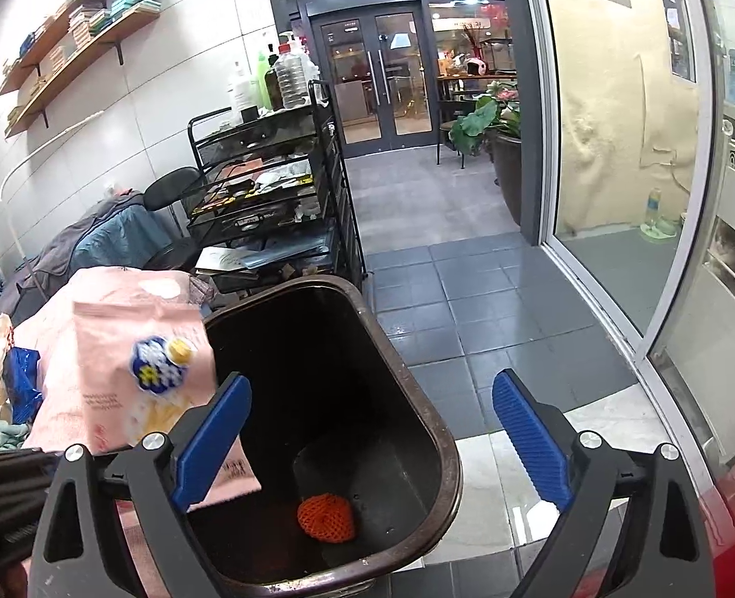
Measured from the camera, point <564, 300> is 44.3 inches away.
From the viewpoint of this photo, point <233, 62> is 36.0 inches away.
Point <344, 312> appears at a camera distance of 13.4 inches.
